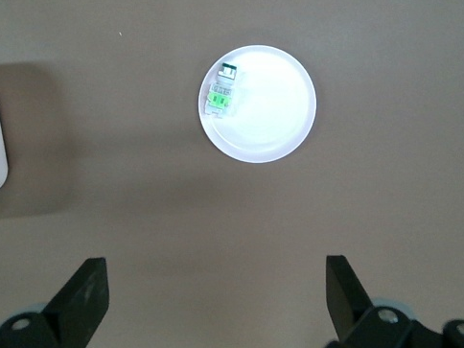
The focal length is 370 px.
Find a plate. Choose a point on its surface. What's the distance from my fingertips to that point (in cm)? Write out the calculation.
Where the fingertips would meet: pixel (217, 263), depth: about 16.4 cm
Plate: pixel (266, 122), depth: about 60.2 cm
Forward = object depth - fingertip depth = 60.2 - 16.4 = 43.8 cm
Right of the fingertips: about 5.0 cm
Down from the fingertips: about -6.9 cm
Total distance = sqrt(forward^2 + right^2 + down^2) = sqrt(43.8^2 + 5.0^2 + (-6.9)^2) = 44.6 cm
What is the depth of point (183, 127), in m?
0.608
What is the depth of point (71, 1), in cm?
58.8
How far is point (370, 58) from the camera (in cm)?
58.7
